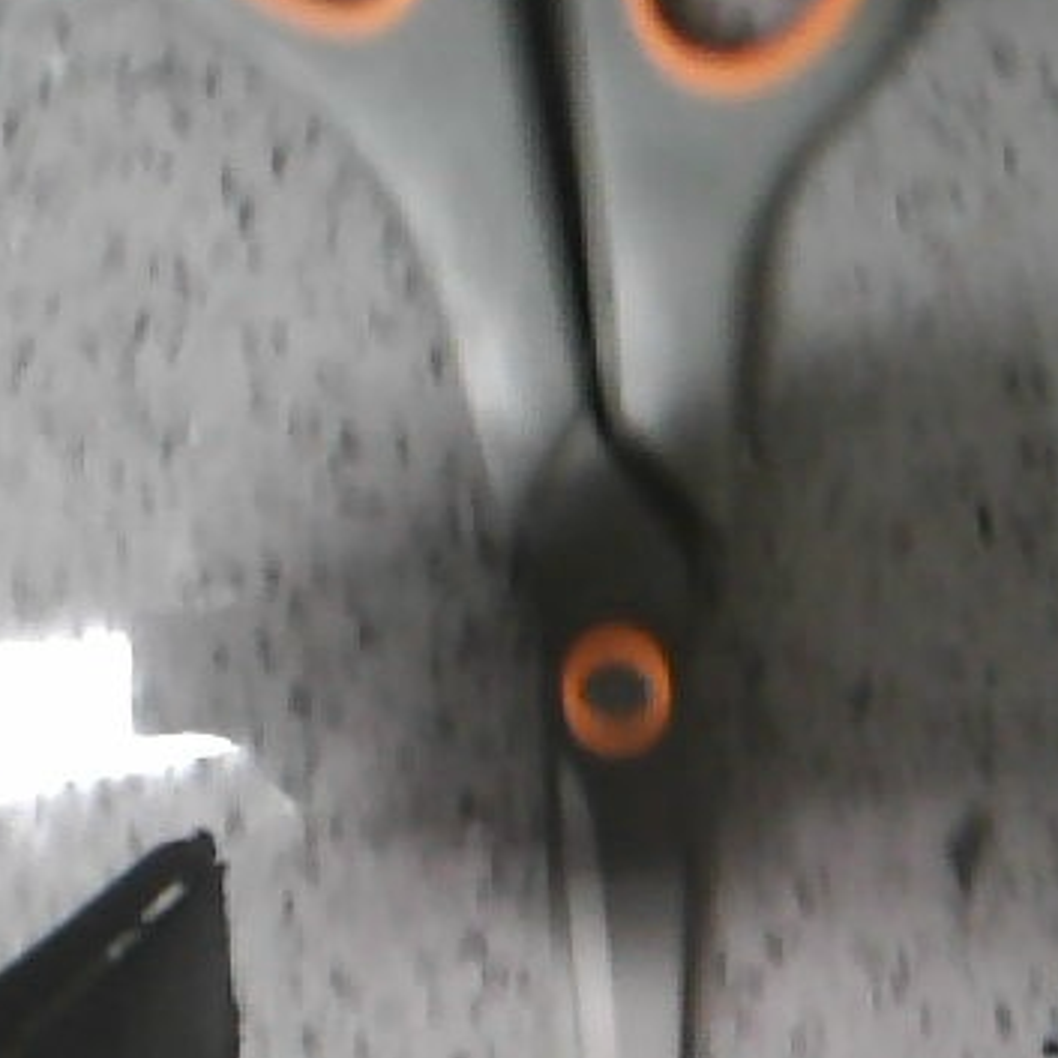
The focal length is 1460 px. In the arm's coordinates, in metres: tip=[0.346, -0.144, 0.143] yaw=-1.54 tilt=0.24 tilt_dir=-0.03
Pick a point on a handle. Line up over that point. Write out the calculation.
Handle: at (412, 61)
Spot straight below the gripper: (673, 824)
Error right in the picture: about -0.021 m
Error up in the picture: about 0.074 m
Picture right, in the arm's axes = (cos(yaw), sin(yaw)) = (cos(-1.54), sin(-1.54)) = (0.031, -1.000)
Picture up, in the arm's axes = (-sin(yaw), cos(yaw)) = (1.000, 0.031)
Move = error right * picture right + error up * picture up = -0.021 * (0.031, -1.000) + 0.074 * (1.000, 0.031) = (0.073, 0.023) m
Goal = tip + move = (0.346, -0.144) + (0.073, 0.023) = (0.419, -0.121) m
Length of the move = sqrt(0.073^2 + 0.023^2) = 0.077 m
Lined up before the move (within 0.02 m)? 0.077 >= 0.02, so no
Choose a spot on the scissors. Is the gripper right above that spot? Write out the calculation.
Scissors: at (585, 160)
Spot straight below the gripper: (673, 824)
Error right in the picture: about -0.006 m
Error up in the picture: about 0.064 m
Picture right, in the arm's axes = (cos(yaw), sin(yaw)) = (cos(-1.54), sin(-1.54)) = (0.031, -1.000)
Picture up, in the arm's axes = (-sin(yaw), cos(yaw)) = (1.000, 0.031)
Move = error right * picture right + error up * picture up = -0.006 * (0.031, -1.000) + 0.064 * (1.000, 0.031) = (0.064, 0.008) m
Goal = tip + move = (0.346, -0.144) + (0.064, 0.008) = (0.410, -0.136) m
Length of the move = sqrt(0.064^2 + 0.008^2) = 0.064 m
Lined up (within 0.02 m)? 0.064 >= 0.02, so no
